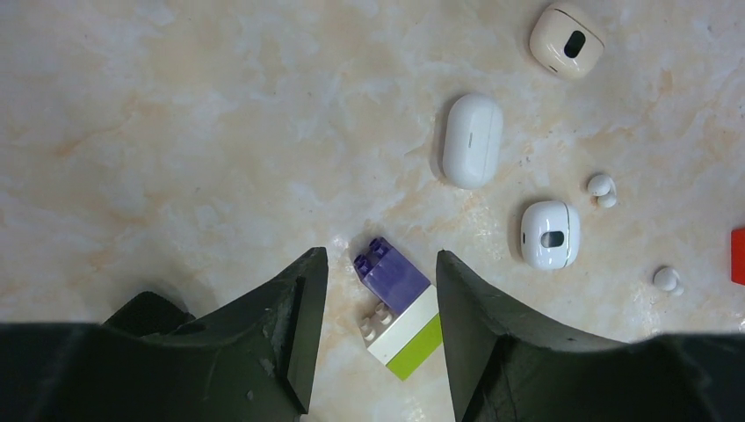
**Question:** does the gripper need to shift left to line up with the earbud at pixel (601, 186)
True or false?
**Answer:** false

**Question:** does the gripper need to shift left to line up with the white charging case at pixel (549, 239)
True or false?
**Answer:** false

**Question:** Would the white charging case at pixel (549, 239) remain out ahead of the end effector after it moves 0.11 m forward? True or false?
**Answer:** false

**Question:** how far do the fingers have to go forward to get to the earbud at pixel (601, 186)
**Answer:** roughly 0.127 m

